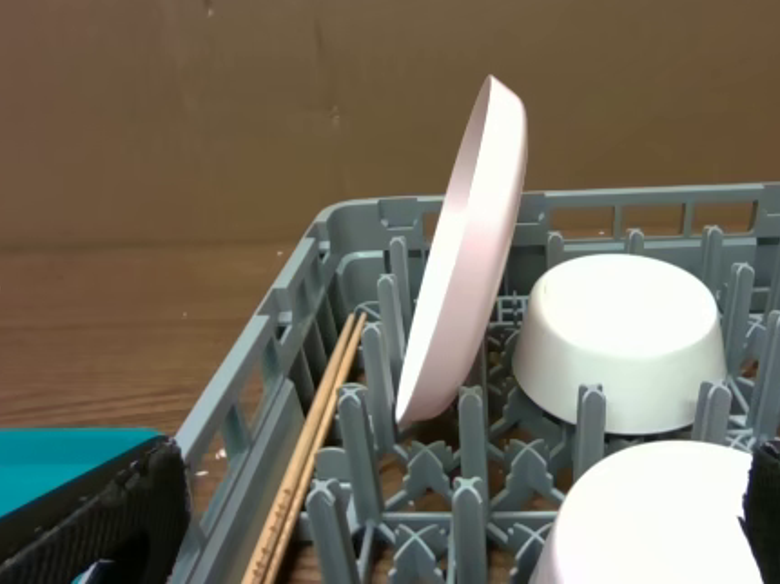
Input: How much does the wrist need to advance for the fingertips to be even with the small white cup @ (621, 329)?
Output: Approximately 17.5 cm.
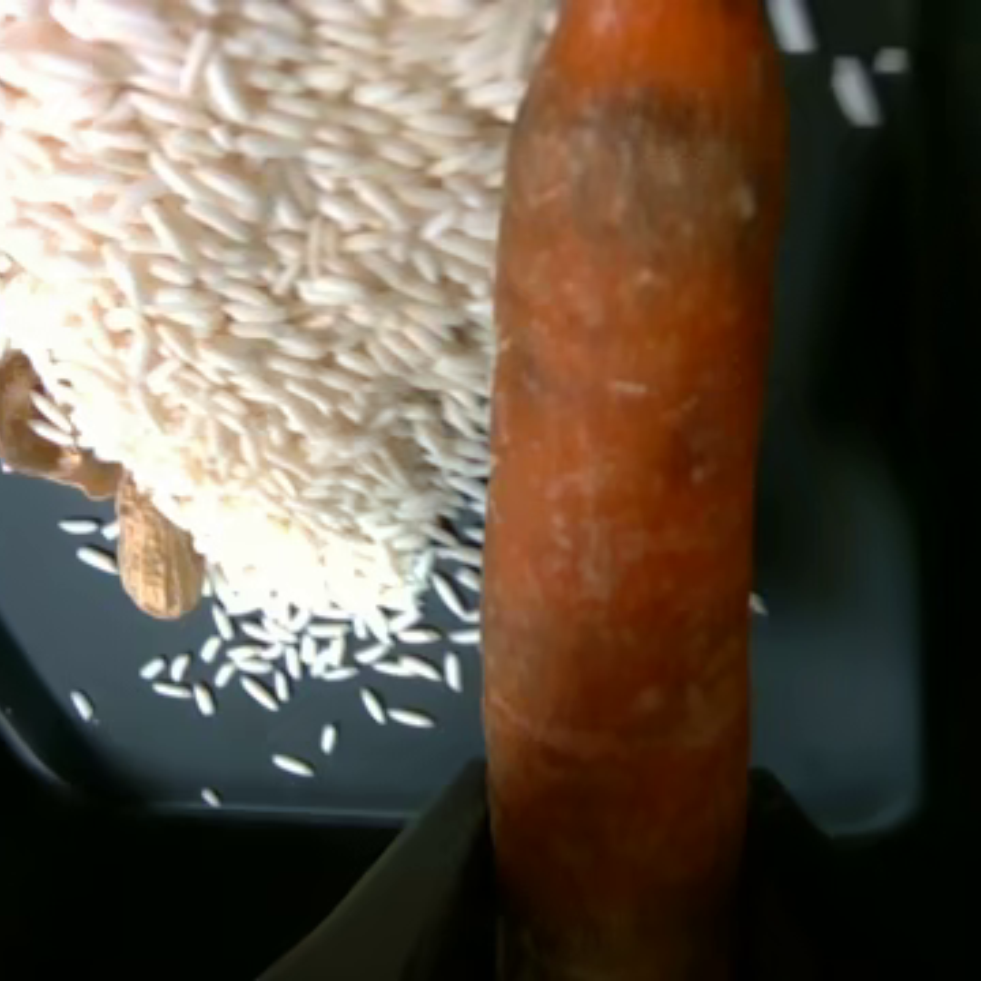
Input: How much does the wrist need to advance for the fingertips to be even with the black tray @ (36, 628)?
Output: Approximately 5.4 cm.
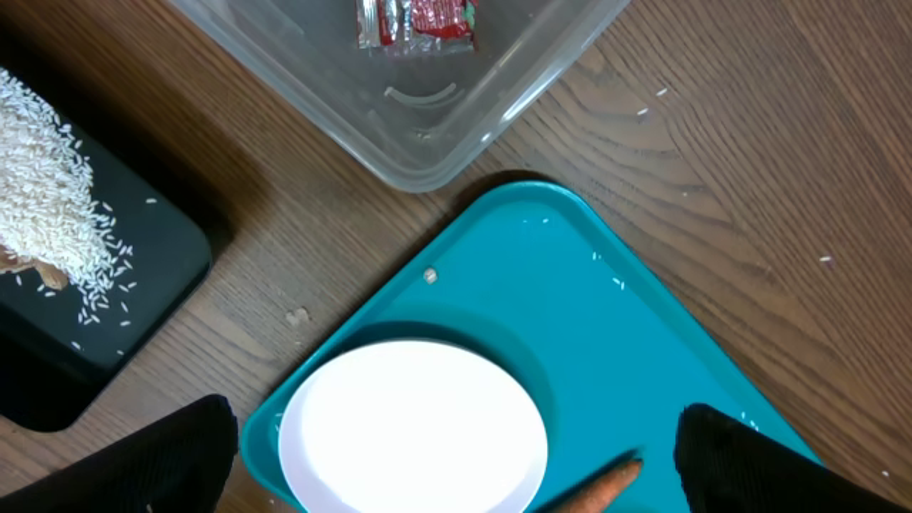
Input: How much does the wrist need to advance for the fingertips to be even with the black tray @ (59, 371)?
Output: Approximately 17.8 cm.
